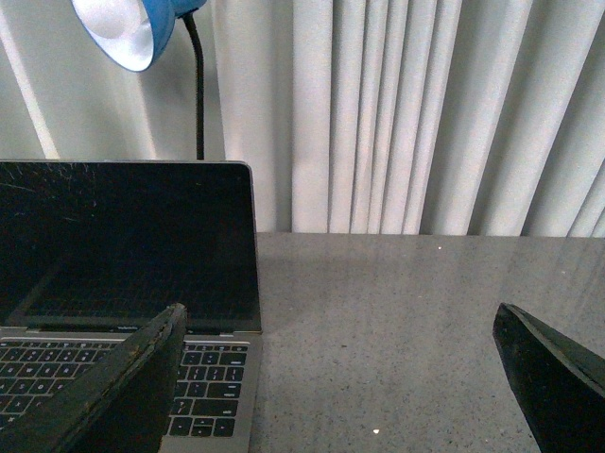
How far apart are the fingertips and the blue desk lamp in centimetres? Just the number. 37.9
